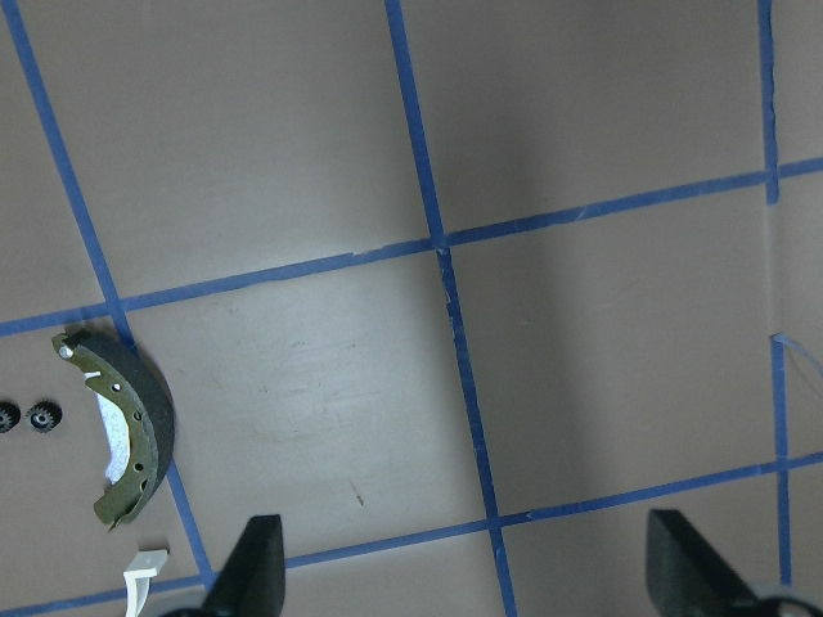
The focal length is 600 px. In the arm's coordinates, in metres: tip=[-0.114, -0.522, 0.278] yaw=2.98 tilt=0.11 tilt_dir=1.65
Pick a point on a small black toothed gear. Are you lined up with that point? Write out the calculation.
Small black toothed gear: pixel (44, 417)
Where the gripper would land: (423, 302)
Offset right in the picture ≈ -0.287 m
Offset up in the picture ≈ -0.079 m
Picture right, in the arm's axes = (cos(yaw), sin(yaw)) = (cos(2.98), sin(2.98)) = (-0.987, 0.161)
Picture up, in the arm's axes = (-sin(yaw), cos(yaw)) = (-0.161, -0.987)
Move = offset right · picture right + offset up · picture up = -0.287 · (-0.987, 0.161) + (-0.079) · (-0.161, -0.987) = (0.296, 0.032) m
New position = tip + move = (-0.114, -0.522) + (0.296, 0.032) = (0.182, -0.490) m
Length of the move = √(0.296² + 0.032²) = 0.298 m
Lined up (within 0.02 m)? 0.298 ≥ 0.02, so no
